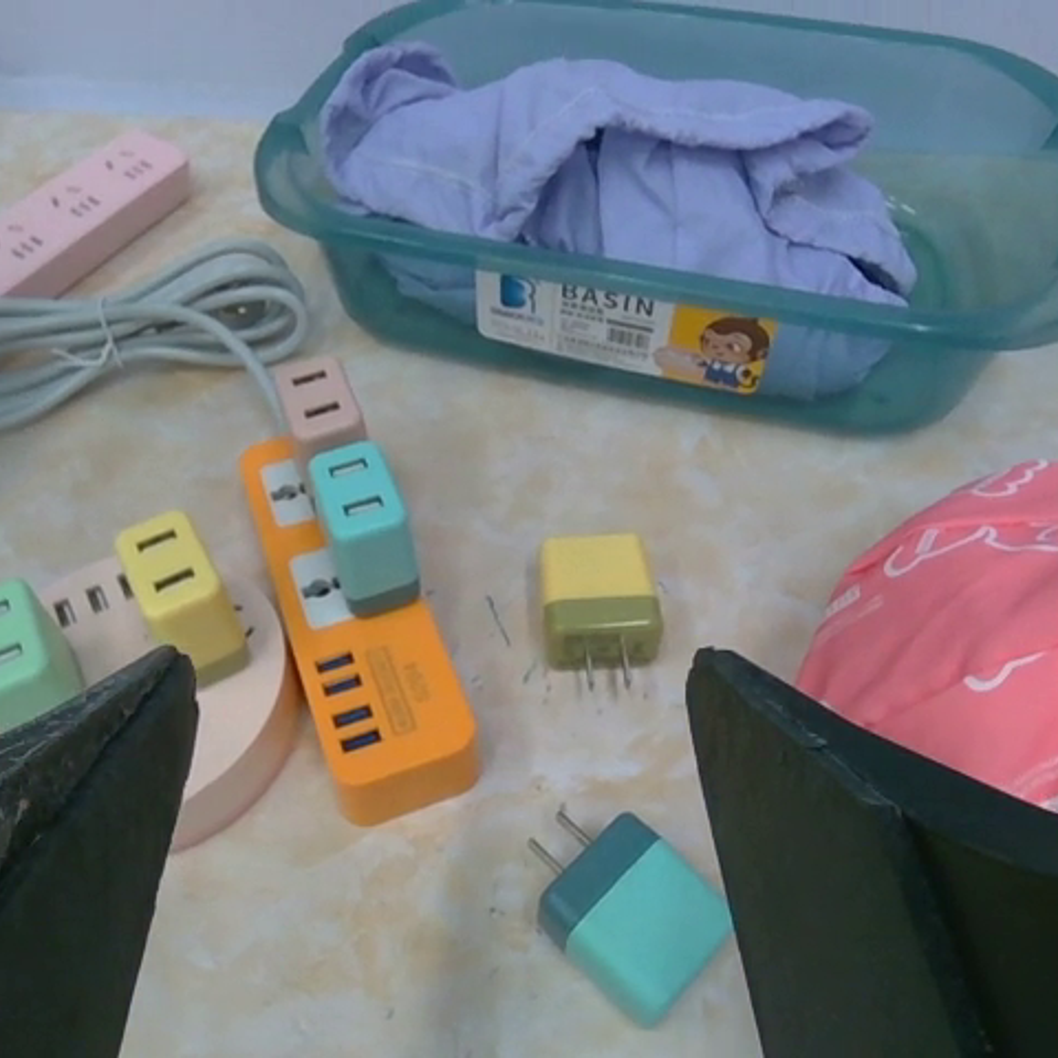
Query: Tell me how wide the yellow plug seen at (600, 600) is. Roughly is fine. Use a full sentence.
Result: A gripper closing on the yellow plug seen at (600, 600) needs an opening of about 42 mm.
Query: Tell me how wide the teal plug seen at (633, 909) is. Roughly is fine. Use a full sentence.
Result: A gripper closing on the teal plug seen at (633, 909) needs an opening of about 45 mm.
Query: Which one's further back, the orange power strip or the table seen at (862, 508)? Use a full sentence.
Result: Of the two, the orange power strip and the table, the farther is the table.
